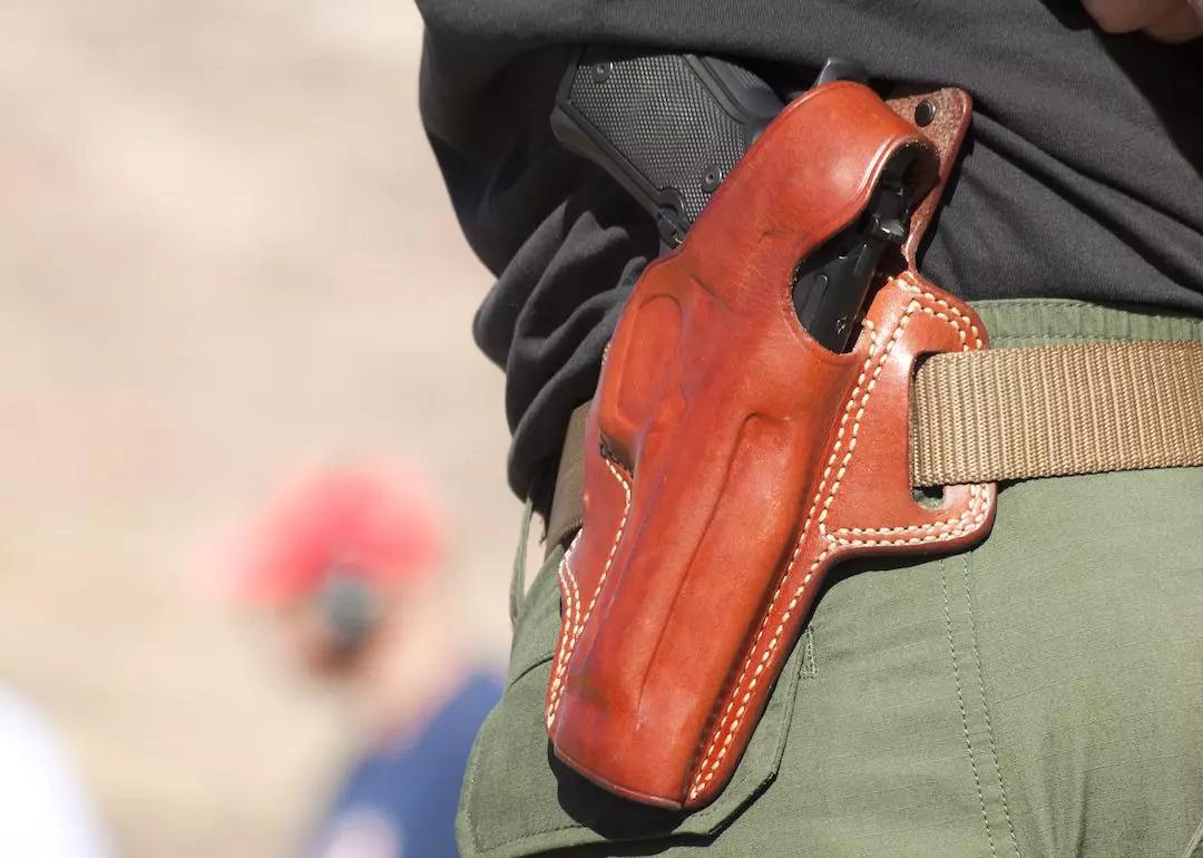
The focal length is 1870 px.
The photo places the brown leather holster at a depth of 58 cm.
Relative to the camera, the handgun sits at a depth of 61 cm.
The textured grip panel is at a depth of 61 cm.
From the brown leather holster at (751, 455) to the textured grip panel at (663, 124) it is 12 cm.
